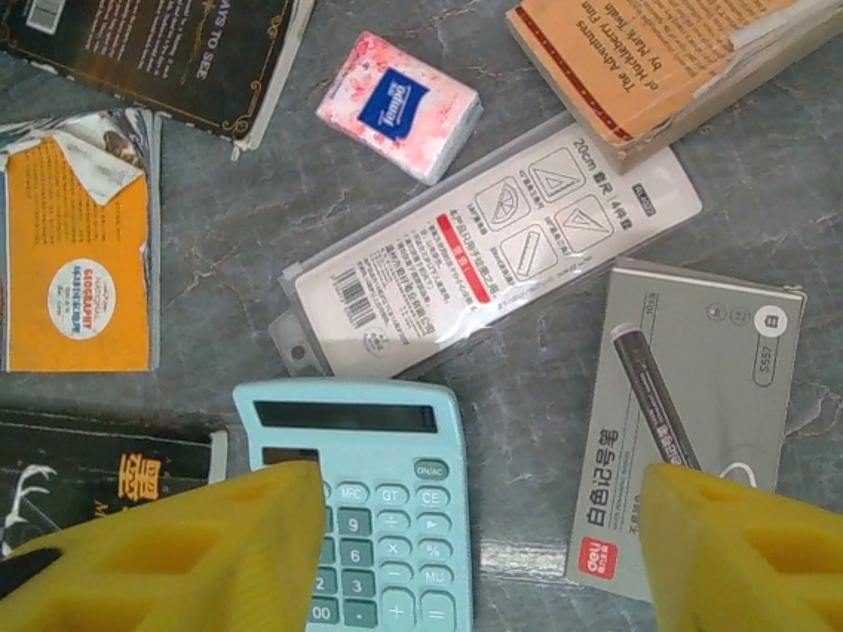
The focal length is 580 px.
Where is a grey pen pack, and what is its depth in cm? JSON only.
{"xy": [698, 346], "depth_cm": 26.0}
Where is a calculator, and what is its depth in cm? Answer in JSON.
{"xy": [388, 442], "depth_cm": 29.3}
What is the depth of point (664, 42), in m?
0.282
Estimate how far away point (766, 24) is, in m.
0.271
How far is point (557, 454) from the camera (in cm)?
30.4
